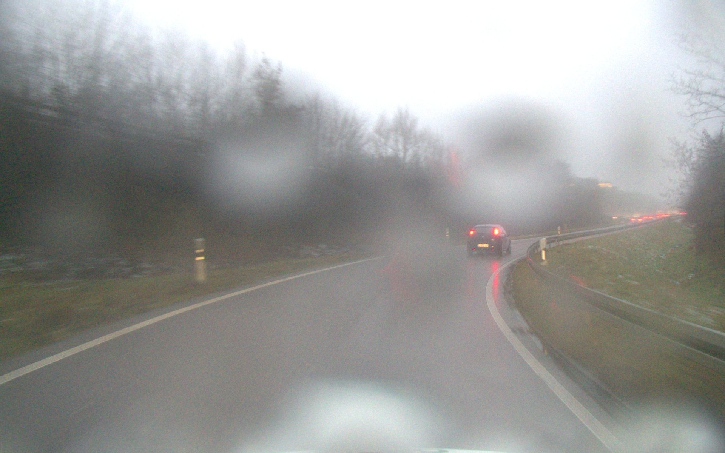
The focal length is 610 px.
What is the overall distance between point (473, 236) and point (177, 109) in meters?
15.6

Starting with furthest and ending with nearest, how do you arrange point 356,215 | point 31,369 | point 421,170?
point 421,170 → point 356,215 → point 31,369

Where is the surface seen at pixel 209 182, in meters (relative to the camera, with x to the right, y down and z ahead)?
(-6.60, -1.62, 25.36)

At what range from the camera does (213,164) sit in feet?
93.9

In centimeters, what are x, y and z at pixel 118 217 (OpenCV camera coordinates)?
(-856, -18, 2088)

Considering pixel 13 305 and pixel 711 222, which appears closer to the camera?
pixel 13 305

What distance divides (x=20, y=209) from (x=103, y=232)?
9.03 feet

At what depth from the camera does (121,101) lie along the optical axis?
20546mm

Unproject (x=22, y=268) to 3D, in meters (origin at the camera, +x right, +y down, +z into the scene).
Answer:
(-8.58, 1.08, 15.11)

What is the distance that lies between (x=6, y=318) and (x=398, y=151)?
1659 inches

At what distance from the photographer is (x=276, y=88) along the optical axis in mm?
30236

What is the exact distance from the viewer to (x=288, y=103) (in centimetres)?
3033

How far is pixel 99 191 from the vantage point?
1997 cm

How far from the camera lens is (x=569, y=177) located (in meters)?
12.5

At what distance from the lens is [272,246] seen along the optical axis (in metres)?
29.2

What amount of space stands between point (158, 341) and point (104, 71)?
15721 mm

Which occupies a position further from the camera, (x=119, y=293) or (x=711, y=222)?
(x=711, y=222)

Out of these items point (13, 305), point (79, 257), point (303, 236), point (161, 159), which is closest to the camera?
point (13, 305)

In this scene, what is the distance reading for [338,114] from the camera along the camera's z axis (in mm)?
41743

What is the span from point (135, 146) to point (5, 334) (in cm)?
1664

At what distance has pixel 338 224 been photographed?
39121 mm

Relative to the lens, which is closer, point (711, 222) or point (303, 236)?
point (711, 222)

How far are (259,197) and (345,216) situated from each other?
45.6ft
